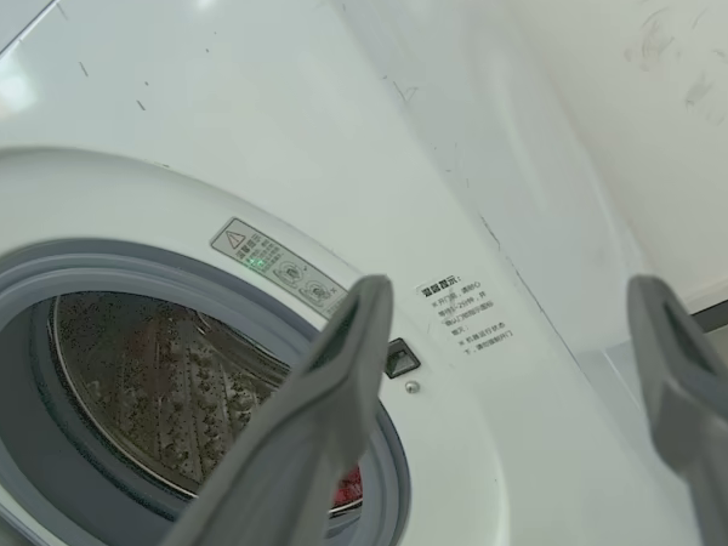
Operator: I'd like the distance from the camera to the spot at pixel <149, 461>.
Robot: 64.1 cm.
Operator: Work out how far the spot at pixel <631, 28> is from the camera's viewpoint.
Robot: 75.5 cm.
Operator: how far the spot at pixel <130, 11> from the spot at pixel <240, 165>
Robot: 8.2 cm.
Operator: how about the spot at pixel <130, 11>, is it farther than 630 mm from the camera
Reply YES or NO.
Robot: NO.
